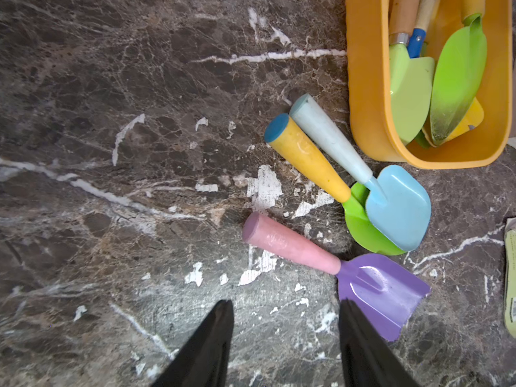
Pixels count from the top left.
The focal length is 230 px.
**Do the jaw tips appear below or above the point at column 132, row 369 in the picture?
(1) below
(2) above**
2

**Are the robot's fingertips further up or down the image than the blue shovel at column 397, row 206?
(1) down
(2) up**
1

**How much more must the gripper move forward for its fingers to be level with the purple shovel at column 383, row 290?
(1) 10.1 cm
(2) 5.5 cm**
1

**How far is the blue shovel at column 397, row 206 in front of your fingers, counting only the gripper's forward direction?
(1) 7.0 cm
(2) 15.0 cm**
2

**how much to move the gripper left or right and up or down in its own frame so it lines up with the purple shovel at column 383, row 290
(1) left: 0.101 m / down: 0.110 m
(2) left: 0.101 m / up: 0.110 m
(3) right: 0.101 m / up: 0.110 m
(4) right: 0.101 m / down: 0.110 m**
4

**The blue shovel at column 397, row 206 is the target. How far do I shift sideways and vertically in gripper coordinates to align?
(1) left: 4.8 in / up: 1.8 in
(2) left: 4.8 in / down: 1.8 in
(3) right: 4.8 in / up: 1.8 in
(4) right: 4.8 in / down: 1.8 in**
4

